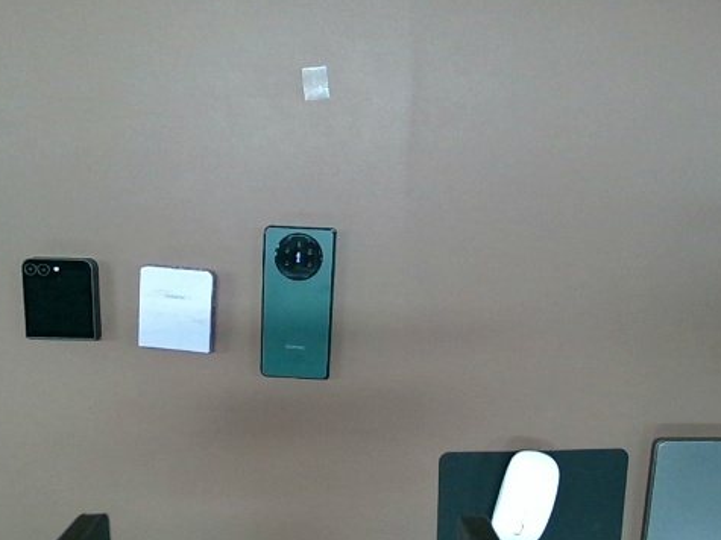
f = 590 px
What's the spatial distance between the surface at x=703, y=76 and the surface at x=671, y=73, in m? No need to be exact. 0.03m
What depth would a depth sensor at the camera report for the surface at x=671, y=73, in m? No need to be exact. 0.59m
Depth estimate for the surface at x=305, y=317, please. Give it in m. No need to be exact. 0.60m
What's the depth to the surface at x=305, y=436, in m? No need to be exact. 0.62m
